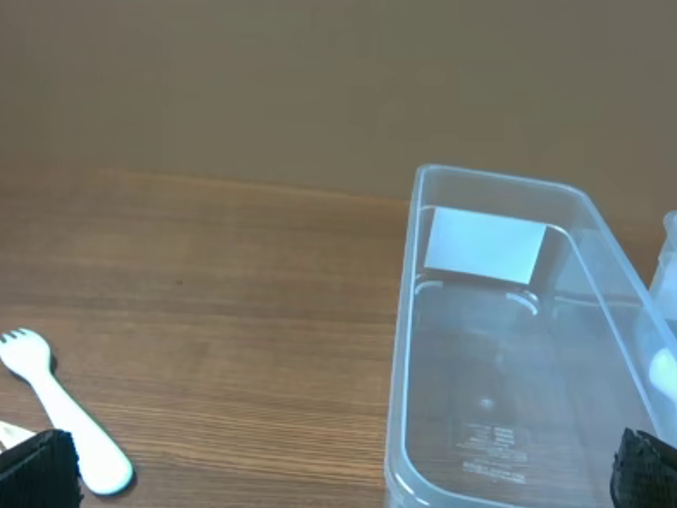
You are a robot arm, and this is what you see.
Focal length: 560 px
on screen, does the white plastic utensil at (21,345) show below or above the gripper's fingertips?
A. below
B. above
B
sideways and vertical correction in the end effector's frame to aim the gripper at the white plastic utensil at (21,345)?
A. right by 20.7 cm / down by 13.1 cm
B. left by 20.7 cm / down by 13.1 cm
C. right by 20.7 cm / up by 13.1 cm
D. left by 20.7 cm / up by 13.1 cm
B
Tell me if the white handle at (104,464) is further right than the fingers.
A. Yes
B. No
B
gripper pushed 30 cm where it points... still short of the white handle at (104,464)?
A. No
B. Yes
A
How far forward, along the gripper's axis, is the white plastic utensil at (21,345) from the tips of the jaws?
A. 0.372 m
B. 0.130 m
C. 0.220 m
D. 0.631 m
C
